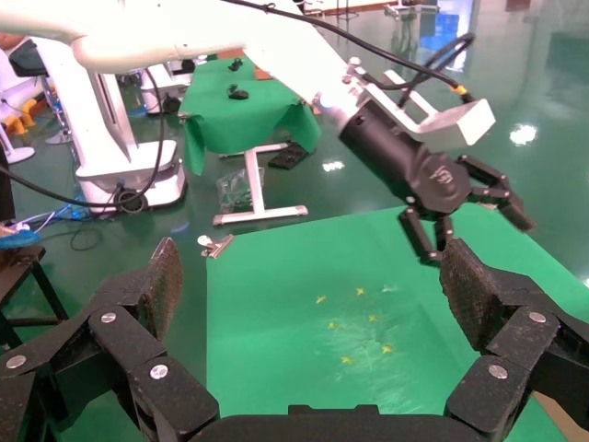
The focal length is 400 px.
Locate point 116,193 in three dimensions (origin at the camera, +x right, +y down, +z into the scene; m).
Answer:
(-1.064, -0.162, 2.362)

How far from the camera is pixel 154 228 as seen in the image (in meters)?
2.325

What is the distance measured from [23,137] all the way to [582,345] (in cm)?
467.8

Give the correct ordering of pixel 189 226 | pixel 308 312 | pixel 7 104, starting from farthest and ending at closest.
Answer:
pixel 7 104 → pixel 189 226 → pixel 308 312

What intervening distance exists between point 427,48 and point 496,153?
69.69 inches

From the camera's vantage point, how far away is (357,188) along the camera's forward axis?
8.084 feet

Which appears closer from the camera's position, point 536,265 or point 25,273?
point 536,265

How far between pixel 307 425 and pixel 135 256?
222.1 centimetres

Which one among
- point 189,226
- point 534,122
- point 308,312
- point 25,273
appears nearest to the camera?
point 308,312

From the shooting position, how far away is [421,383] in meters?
0.516

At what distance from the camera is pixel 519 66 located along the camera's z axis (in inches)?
142.28

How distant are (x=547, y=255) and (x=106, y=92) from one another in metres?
2.198

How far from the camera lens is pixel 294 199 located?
241.7 centimetres

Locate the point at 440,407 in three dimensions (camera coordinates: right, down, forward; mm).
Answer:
(177, 227, 488)

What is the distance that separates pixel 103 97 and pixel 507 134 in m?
2.446

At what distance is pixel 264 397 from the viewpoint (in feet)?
1.673

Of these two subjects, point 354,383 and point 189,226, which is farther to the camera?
point 189,226

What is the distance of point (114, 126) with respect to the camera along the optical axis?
2.238 meters

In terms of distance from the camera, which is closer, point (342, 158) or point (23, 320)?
point (23, 320)

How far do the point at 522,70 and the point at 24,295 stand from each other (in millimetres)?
4024

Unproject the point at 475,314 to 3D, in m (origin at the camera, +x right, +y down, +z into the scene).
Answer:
(0.054, 0.028, 0.122)

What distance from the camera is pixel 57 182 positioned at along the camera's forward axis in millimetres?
2909

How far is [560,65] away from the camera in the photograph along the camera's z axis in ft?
11.541
